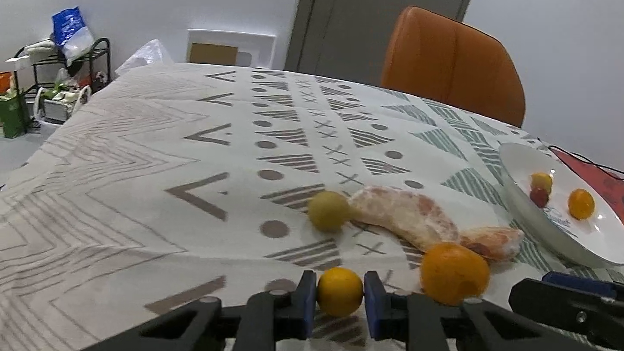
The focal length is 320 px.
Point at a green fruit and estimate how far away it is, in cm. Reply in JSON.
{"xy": [329, 211], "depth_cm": 20.5}
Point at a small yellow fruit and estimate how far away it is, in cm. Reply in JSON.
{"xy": [340, 291], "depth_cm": 13.3}
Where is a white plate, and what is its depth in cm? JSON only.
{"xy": [604, 243], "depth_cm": 28.5}
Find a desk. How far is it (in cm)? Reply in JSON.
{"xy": [130, 182], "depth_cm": 19.0}
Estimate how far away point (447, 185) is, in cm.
29.8
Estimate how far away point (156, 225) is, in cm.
17.2
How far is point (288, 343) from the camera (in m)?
0.144
